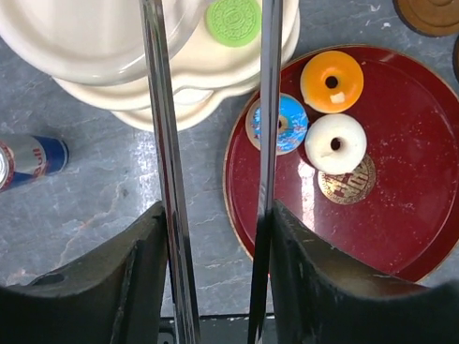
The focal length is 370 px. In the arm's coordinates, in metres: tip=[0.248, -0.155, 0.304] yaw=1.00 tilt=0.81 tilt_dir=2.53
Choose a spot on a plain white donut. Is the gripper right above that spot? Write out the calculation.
Plain white donut: pixel (341, 127)
Spot straight below the gripper: (210, 164)
Offset right in the image ≈ 0.146 m
Offset up in the image ≈ 0.043 m
Image right, in the arm's axes = (cos(yaw), sin(yaw)) = (cos(1.00), sin(1.00)) = (0.540, 0.841)
Image up, in the arm's axes = (-sin(yaw), cos(yaw)) = (-0.841, 0.540)
Move = offset right × image right + offset up × image up = 0.146 × (0.540, 0.841) + 0.043 × (-0.841, 0.540) = (0.043, 0.146) m
New position = tip + move = (0.248, -0.155) + (0.043, 0.146) = (0.291, -0.009) m
Length of the move = √(0.043² + 0.146²) = 0.152 m
Lined up (within 0.02 m)? 0.152 ≥ 0.02, so no
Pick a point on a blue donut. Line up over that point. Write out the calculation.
Blue donut: pixel (293, 116)
Spot straight below the gripper: (210, 164)
Offset right in the image ≈ 0.091 m
Offset up in the image ≈ 0.055 m
Image right, in the arm's axes = (cos(yaw), sin(yaw)) = (cos(1.00), sin(1.00)) = (0.540, 0.841)
Image up, in the arm's axes = (-sin(yaw), cos(yaw)) = (-0.841, 0.540)
Move = offset right × image right + offset up × image up = 0.091 × (0.540, 0.841) + 0.055 × (-0.841, 0.540) = (0.003, 0.106) m
New position = tip + move = (0.248, -0.155) + (0.003, 0.106) = (0.251, -0.049) m
Length of the move = √(0.003² + 0.106²) = 0.106 m
Already lined up (within 0.02 m)? 0.106 ≥ 0.02, so no
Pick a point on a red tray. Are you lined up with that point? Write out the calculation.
Red tray: pixel (397, 213)
Spot straight below the gripper: (210, 164)
Offset right in the image ≈ 0.231 m
Offset up in the image ≈ -0.061 m
Image right, in the arm's axes = (cos(yaw), sin(yaw)) = (cos(1.00), sin(1.00)) = (0.540, 0.841)
Image up, in the arm's axes = (-sin(yaw), cos(yaw)) = (-0.841, 0.540)
Move = offset right × image right + offset up × image up = 0.231 × (0.540, 0.841) + (-0.061) × (-0.841, 0.540) = (0.176, 0.161) m
New position = tip + move = (0.248, -0.155) + (0.176, 0.161) = (0.424, 0.006) m
Length of the move = √(0.176² + 0.161²) = 0.239 m
Lined up (within 0.02 m)? 0.239 ≥ 0.02, so no
